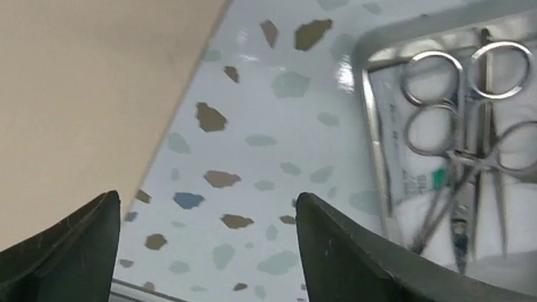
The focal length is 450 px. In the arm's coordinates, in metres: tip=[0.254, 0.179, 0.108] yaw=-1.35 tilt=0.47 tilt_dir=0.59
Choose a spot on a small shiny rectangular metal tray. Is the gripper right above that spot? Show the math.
Small shiny rectangular metal tray: at (521, 16)
Spot straight below the gripper: (244, 104)
Error right in the image ≈ 0.119 m
Error up in the image ≈ 0.050 m
Image right, in the arm's axes = (cos(yaw), sin(yaw)) = (cos(-1.35), sin(-1.35)) = (0.219, -0.976)
Image up, in the arm's axes = (-sin(yaw), cos(yaw)) = (0.976, 0.219)
Move = error right × image right + error up × image up = 0.119 × (0.219, -0.976) + 0.050 × (0.976, 0.219) = (0.075, -0.105) m
New position = tip + move = (0.254, 0.179) + (0.075, -0.105) = (0.329, 0.074) m
Length of the move = √(0.075² + (-0.105)²) = 0.129 m
Lined up (within 0.02 m)? 0.129 ≥ 0.02, so no
